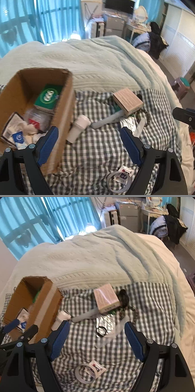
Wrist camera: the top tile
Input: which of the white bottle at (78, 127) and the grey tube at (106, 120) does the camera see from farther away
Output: the grey tube
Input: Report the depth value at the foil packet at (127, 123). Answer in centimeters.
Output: 32.5 centimeters
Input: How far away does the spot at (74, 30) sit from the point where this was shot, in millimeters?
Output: 1760 millimeters
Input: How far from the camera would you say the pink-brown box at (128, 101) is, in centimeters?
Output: 32.4 centimeters
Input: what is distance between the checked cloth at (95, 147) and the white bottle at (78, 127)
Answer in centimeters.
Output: 8.3 centimeters
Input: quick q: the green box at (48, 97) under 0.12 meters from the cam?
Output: no
